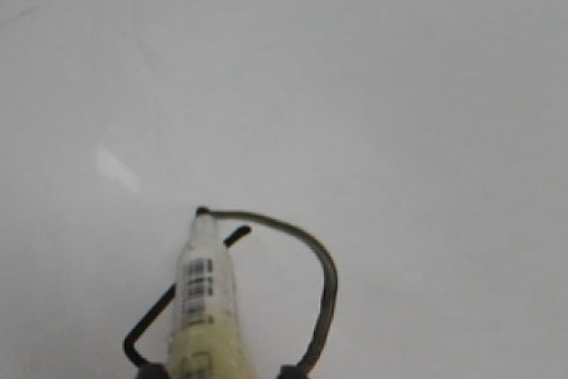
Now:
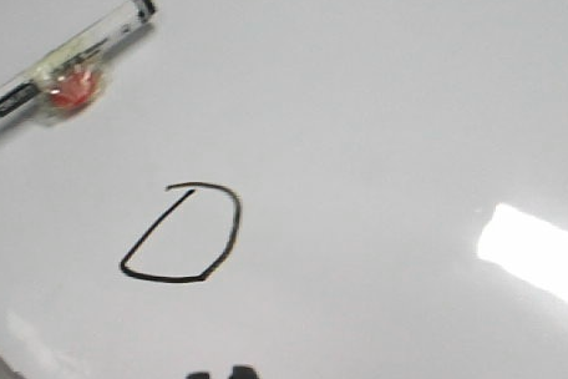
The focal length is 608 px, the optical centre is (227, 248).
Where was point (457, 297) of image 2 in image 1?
out of view
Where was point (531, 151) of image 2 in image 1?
out of view
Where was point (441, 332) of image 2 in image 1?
out of view
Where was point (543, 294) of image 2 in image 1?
out of view
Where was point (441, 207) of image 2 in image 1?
out of view
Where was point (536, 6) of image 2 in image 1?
out of view
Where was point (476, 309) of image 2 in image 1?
out of view
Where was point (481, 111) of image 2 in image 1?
out of view
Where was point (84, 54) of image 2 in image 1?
out of view
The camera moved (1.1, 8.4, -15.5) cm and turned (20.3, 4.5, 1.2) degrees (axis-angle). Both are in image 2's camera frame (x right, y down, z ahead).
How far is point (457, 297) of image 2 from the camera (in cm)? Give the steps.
Same point in image 1: out of view, so can't triangulate
Depth by eye: about 27.1 cm
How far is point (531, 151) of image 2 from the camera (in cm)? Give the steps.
Same point in image 1: out of view, so can't triangulate
Depth by eye: about 28.6 cm
